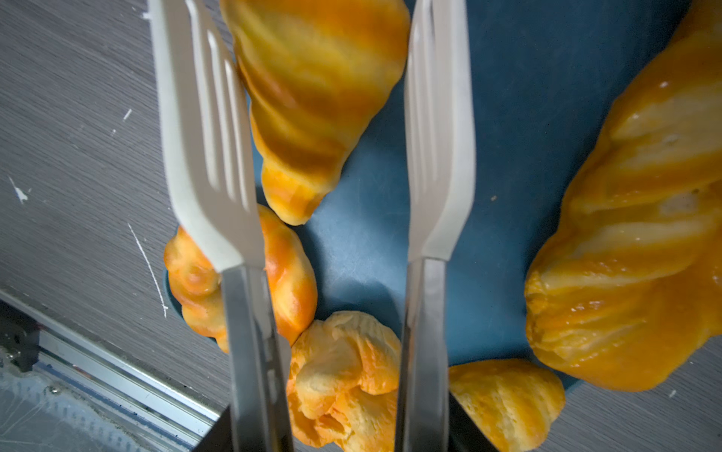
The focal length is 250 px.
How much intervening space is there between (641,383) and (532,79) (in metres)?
0.148

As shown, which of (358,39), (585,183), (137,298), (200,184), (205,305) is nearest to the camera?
(200,184)

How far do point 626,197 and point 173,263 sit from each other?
0.775 feet

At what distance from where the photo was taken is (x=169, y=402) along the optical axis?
0.820 ft

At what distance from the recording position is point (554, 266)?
4.82 inches

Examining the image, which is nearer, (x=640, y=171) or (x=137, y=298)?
(x=640, y=171)

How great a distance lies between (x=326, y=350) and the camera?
147 millimetres

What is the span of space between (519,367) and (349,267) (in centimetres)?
12.2

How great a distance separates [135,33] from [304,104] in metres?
0.137

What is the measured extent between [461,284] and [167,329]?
24.2 cm

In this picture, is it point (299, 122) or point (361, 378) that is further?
point (361, 378)

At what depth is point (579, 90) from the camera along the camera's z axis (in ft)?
0.396

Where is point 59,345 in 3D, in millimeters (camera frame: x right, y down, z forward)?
(-283, 108, 250)

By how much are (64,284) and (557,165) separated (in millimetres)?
382

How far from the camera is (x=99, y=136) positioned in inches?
6.96

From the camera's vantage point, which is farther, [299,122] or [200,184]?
[299,122]

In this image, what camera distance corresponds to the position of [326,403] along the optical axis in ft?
0.472

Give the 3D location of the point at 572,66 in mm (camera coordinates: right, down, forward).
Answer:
(107, -71, 118)

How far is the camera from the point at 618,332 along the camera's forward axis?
116 mm

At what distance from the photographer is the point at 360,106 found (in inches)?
4.30

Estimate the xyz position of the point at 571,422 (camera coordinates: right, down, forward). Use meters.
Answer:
(0.167, 0.132, 0.185)

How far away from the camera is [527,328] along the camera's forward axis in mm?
149

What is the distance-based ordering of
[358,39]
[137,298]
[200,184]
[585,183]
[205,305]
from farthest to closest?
[137,298]
[205,305]
[585,183]
[358,39]
[200,184]
